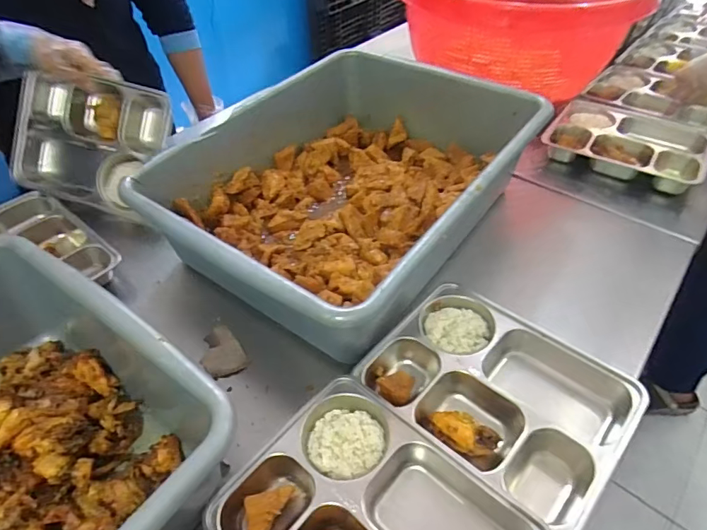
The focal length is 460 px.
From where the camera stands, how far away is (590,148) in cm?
95.4

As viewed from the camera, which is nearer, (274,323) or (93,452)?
(93,452)

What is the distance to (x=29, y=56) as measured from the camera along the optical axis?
2.654 ft

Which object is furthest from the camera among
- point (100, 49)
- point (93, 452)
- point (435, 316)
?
point (100, 49)

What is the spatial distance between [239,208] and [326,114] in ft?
1.195

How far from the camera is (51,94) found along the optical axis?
88.9cm

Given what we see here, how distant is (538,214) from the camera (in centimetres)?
84.4

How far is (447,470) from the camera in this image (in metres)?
0.494

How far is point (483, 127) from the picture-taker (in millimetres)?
893

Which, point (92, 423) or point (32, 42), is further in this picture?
point (32, 42)

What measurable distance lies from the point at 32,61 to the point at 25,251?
459 millimetres

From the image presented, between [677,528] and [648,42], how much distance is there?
1.381 metres

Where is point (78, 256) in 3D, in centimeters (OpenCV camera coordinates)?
(-46.7, -1.4, 78.0)

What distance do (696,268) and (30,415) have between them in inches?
64.93

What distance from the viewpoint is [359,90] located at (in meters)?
1.022

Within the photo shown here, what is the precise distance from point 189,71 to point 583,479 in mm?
1242

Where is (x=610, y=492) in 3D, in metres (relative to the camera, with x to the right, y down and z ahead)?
(0.679, 0.601, 1.240)

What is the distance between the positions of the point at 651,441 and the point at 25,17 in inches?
79.39

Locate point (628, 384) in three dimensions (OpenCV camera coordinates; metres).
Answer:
(0.323, 0.140, 0.552)

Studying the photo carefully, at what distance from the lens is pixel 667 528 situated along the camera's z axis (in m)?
1.289

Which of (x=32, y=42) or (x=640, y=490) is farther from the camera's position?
(x=640, y=490)

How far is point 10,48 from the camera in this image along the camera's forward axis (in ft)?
2.582

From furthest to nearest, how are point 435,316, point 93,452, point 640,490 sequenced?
point 640,490
point 435,316
point 93,452
